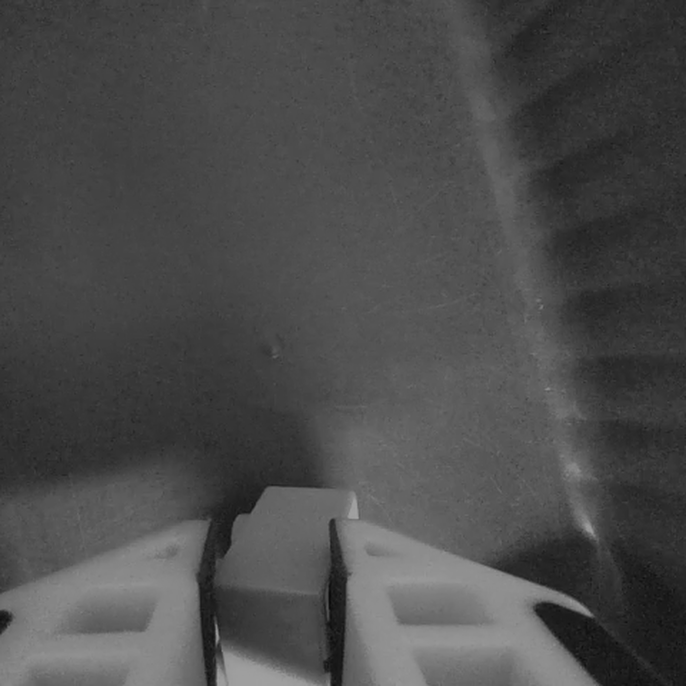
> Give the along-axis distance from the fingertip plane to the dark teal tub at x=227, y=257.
48 mm.
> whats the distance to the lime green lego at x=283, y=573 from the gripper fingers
9 mm.
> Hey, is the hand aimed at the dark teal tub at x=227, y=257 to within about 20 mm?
No.
